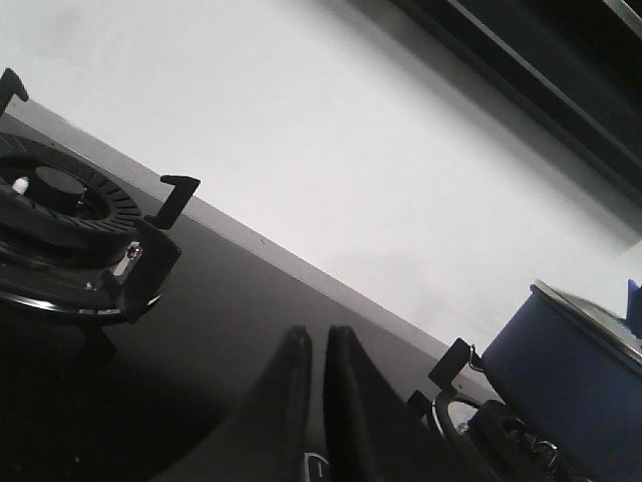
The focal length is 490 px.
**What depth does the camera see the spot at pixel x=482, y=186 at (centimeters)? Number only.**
62.3

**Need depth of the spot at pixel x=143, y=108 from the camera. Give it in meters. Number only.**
0.537

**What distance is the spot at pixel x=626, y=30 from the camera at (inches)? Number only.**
21.0

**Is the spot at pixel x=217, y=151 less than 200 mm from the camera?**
No.

